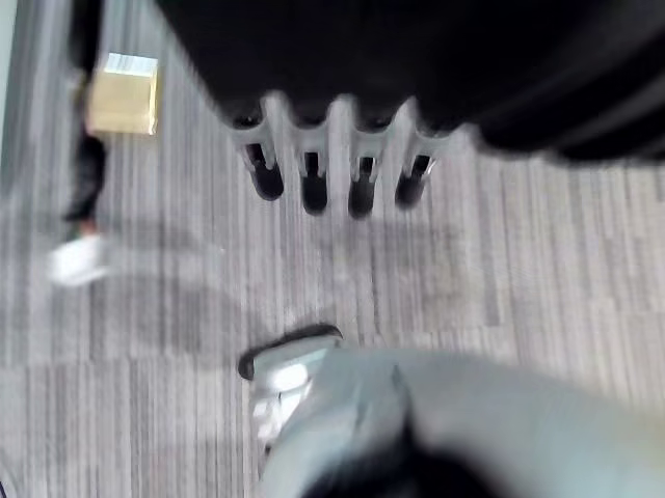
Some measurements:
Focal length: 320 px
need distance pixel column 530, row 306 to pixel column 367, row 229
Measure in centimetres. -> ~37 cm
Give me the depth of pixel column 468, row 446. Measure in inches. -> ~7 in
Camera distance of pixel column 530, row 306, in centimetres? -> ~66 cm
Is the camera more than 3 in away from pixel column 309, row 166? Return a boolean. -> true
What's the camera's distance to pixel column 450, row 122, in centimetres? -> ~7 cm
